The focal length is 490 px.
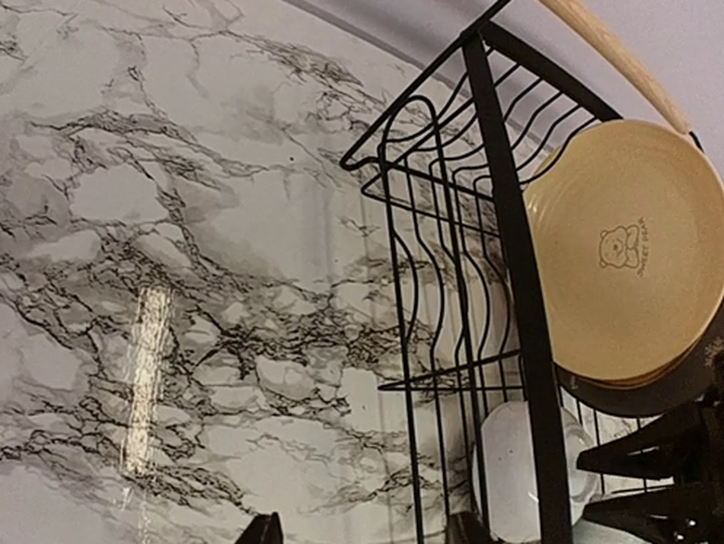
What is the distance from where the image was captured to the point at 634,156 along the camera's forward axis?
0.330 metres

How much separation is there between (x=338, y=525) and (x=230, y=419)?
9.4 centimetres

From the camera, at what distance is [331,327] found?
317 mm

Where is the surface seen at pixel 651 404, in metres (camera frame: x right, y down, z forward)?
(0.230, 0.104, 0.334)

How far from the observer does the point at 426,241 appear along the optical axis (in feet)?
1.301

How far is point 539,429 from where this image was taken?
0.582 feet

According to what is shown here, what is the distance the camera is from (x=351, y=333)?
12.79 inches

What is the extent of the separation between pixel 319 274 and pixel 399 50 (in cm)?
28.2

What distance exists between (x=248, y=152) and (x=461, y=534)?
292 mm

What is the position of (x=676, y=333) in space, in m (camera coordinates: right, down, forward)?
(0.213, 0.041, 0.285)

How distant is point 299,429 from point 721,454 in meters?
0.248

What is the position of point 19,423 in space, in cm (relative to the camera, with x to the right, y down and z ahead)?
(-16.6, 7.3, 19.1)

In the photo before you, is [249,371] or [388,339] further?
[388,339]

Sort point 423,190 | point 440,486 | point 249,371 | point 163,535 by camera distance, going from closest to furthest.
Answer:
point 163,535 < point 249,371 < point 440,486 < point 423,190

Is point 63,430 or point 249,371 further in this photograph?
point 249,371

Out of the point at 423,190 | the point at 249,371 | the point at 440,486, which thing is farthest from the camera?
the point at 423,190

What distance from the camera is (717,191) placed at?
0.267 meters

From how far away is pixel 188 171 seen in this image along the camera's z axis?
0.293 meters

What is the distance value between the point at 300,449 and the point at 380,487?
0.063 m

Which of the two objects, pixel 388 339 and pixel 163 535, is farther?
pixel 388 339

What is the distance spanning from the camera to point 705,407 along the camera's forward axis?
23.5 centimetres

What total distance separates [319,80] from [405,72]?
4.65 inches

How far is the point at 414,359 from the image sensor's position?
349 millimetres
